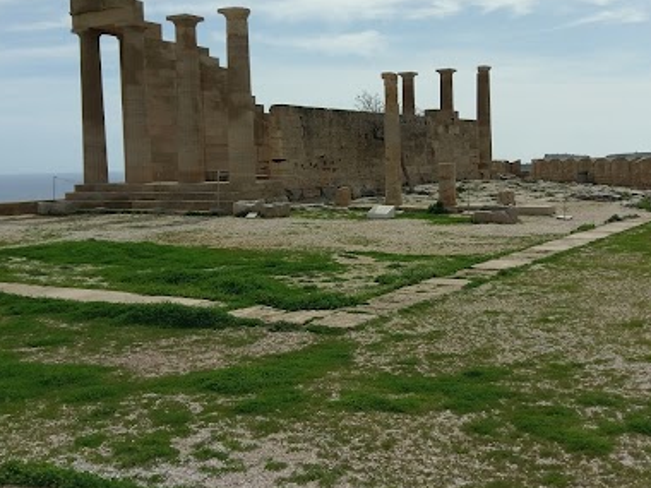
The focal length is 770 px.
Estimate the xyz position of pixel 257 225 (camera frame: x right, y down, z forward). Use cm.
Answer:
(-152, -44, 1760)

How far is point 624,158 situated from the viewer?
35.7 meters

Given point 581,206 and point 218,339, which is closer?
point 218,339

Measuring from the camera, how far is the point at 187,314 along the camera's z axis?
740cm

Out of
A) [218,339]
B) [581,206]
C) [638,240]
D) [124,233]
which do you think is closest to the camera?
[218,339]

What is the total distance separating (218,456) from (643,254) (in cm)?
907

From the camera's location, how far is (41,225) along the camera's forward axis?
19119 millimetres

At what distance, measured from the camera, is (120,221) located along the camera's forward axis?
1968 centimetres

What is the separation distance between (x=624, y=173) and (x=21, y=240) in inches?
1094

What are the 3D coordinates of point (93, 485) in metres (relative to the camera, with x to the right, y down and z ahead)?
(-1.06, 1.10, 3.69)

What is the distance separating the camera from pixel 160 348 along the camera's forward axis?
6500mm

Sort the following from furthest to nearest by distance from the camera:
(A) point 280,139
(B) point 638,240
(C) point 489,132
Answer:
1. (C) point 489,132
2. (A) point 280,139
3. (B) point 638,240

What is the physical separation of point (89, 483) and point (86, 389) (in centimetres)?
167

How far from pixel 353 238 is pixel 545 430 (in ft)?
33.6

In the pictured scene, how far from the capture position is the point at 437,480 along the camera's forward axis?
3713 mm

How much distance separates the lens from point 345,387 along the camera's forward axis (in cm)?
519

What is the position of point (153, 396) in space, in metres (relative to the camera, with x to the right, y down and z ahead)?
(-1.12, 0.99, 5.18)

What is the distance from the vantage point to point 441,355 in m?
5.92

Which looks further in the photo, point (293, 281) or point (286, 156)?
point (286, 156)

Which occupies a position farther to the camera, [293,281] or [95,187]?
[95,187]

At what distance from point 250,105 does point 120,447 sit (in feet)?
67.4

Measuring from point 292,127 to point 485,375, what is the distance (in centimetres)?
2352

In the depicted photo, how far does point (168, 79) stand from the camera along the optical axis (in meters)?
26.2
